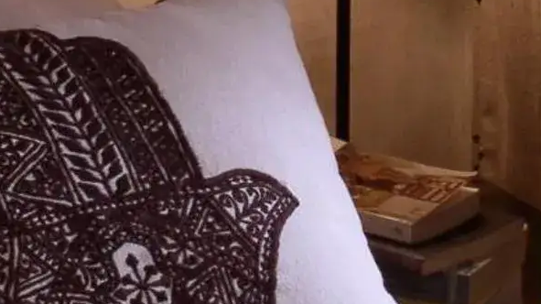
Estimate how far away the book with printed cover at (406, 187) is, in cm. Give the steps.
Endpoints: (338, 170), (481, 207)
Real size ≈ 15.1 cm
Apparent size = √((481 − 338)² + (207 − 170)²) = 148 px
Focal length ≈ 1940 px
Depth = focal length × real size ÷ apparent size = 1940 × 15.1 ÷ 148 = 197.9 cm
